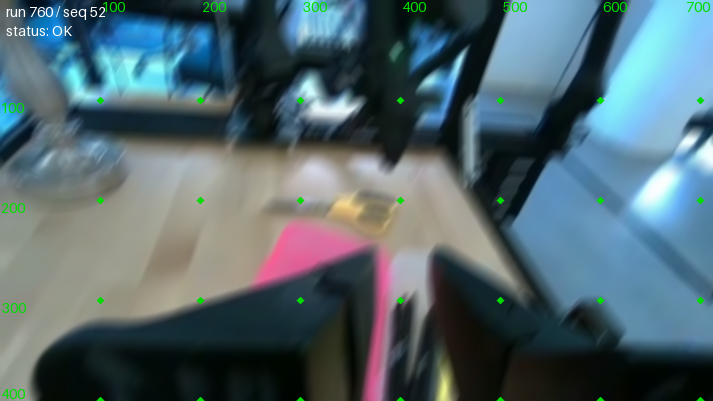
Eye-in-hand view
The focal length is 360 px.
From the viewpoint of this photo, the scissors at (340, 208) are 54 cm away.
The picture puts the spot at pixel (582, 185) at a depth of 238 cm.
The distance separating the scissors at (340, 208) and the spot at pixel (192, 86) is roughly 155 cm.
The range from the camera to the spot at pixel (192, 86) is 174 cm.
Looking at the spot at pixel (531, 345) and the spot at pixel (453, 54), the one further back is the spot at pixel (453, 54).
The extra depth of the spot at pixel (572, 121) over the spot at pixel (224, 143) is 10 cm.
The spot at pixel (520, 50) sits 327 cm from the camera.
